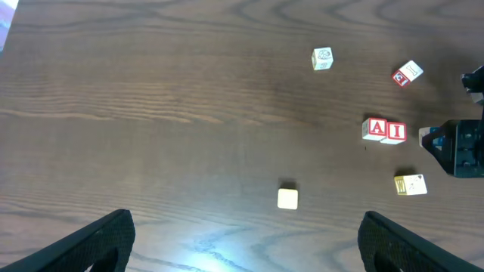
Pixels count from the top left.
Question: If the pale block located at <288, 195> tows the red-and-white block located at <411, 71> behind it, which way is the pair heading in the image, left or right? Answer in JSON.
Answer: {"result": "left"}

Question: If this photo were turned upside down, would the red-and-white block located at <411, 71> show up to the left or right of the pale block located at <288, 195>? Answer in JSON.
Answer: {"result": "left"}

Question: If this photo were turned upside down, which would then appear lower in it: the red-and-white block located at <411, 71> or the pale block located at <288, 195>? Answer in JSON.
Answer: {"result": "the red-and-white block"}

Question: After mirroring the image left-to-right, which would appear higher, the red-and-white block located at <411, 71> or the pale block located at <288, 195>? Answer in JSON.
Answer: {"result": "the red-and-white block"}

